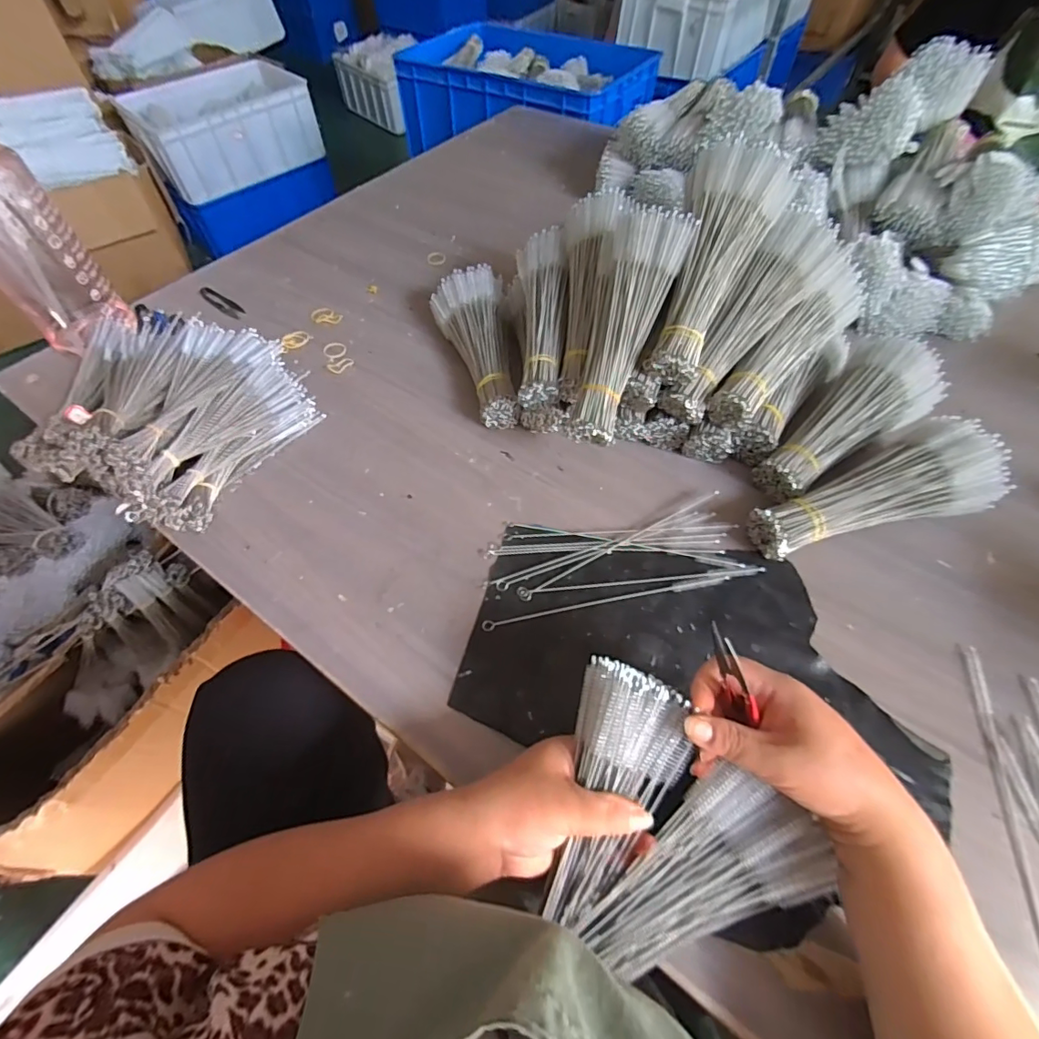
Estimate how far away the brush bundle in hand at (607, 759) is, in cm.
33.9
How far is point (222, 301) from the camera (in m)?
0.779
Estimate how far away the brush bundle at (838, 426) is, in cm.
54.3
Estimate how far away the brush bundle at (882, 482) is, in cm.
49.2
